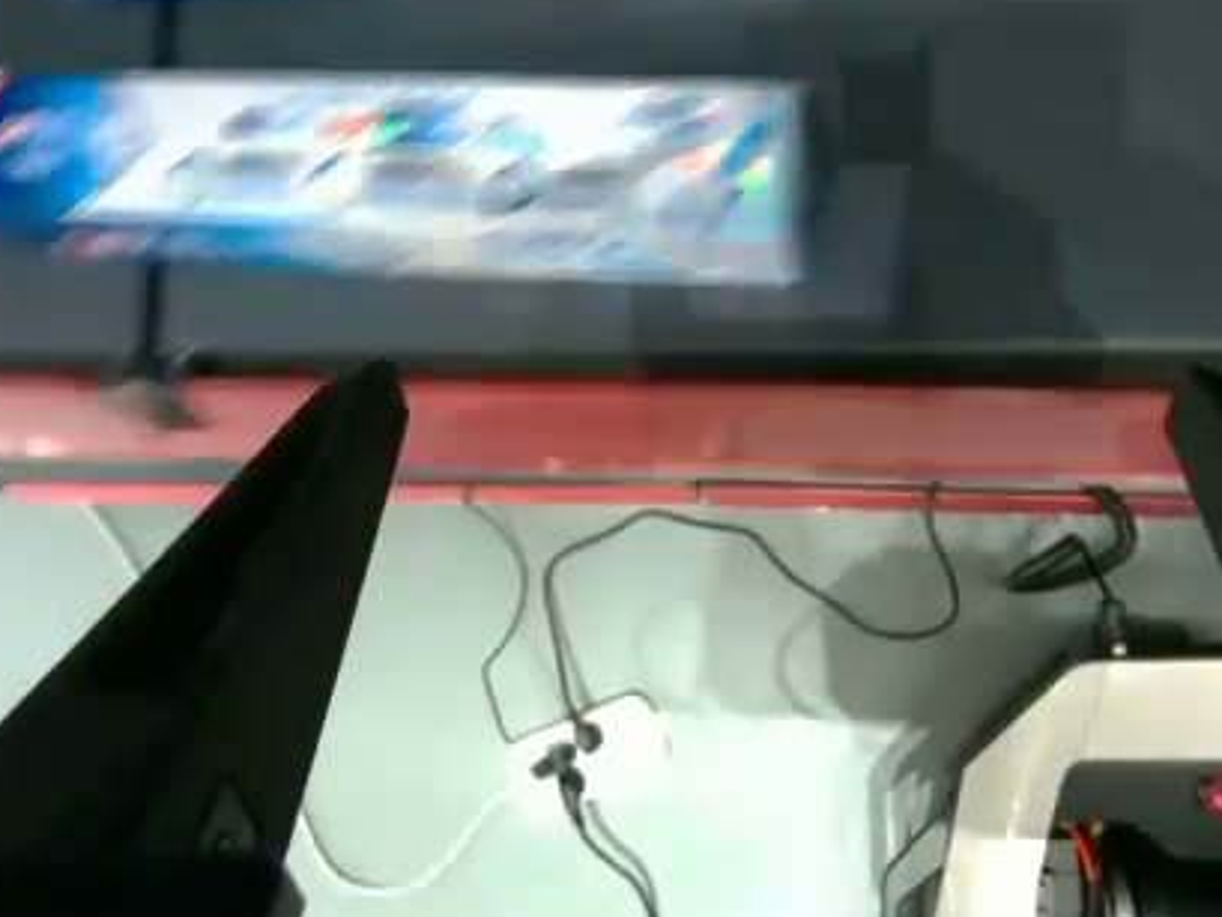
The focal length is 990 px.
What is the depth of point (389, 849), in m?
1.175
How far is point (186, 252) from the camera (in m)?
0.237
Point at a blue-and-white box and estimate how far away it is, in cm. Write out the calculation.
Location: (363, 168)
Edge pixels: (363, 270), (366, 76)
Apparent span = √((366 - 363)² + (270 - 76)²) = 194 px
Actual span ≈ 4.5 cm
Distance = focal length × actual span / apparent span = 990 × 4.5 / 194 = 23.0 cm
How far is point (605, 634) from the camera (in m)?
1.097
